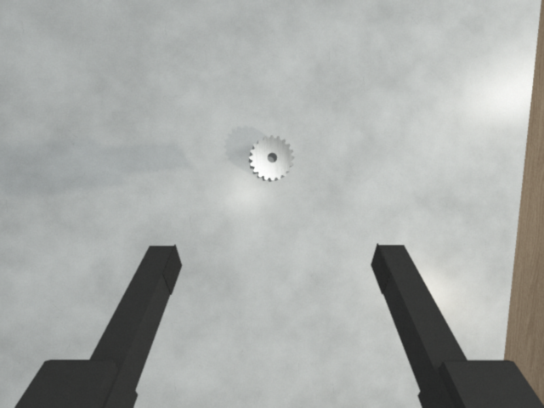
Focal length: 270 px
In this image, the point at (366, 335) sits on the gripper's right.
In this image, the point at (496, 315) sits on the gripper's right.
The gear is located 4.7 inches from the end effector's fingertips.
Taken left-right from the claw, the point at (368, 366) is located 3.9 inches right.
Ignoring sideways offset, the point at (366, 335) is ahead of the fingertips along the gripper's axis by 1.7 inches.
